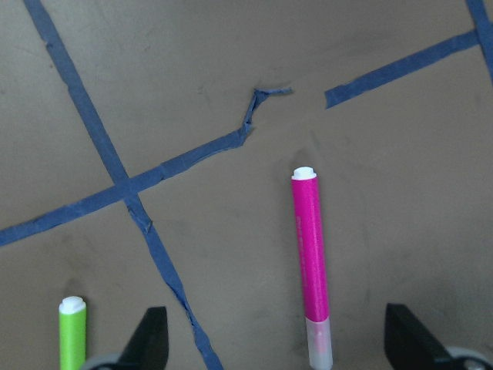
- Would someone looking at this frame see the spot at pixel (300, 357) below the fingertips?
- yes
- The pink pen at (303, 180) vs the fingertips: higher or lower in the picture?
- higher
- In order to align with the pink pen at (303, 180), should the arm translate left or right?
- right
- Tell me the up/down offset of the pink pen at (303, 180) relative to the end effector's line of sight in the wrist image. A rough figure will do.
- up 56 mm
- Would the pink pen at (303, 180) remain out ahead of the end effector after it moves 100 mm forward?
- no
